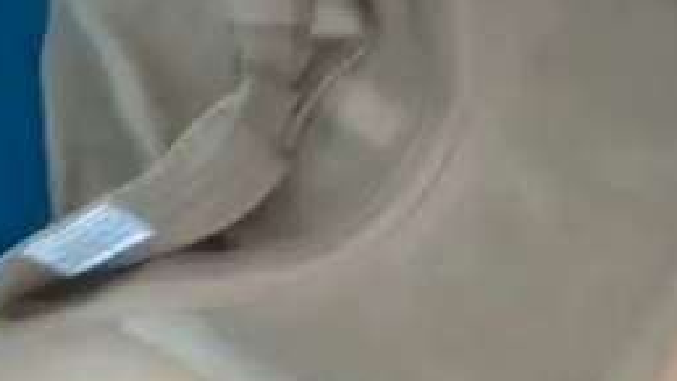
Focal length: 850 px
Along the viewing direction, how far away is the spot at (620, 143), in centimetres? Answer: 23.4 cm.
For this image, determine the depth of the spot at (675, 277). (in centimetres) Answer: It's about 22.4 cm away.
What's the depth of the spot at (447, 185) in this frame, in centimetres? Answer: 24.9 cm from the camera.
How far does the spot at (282, 208) lie from the point of view of this shot, in centimetres? Answer: The depth is 26.7 cm.
Estimate the camera's range to the spot at (528, 151). (in centimetres) Answer: About 24.2 cm from the camera.
What is the distance between the camera and the spot at (617, 19), in centimetres? Answer: That's 21.6 cm.
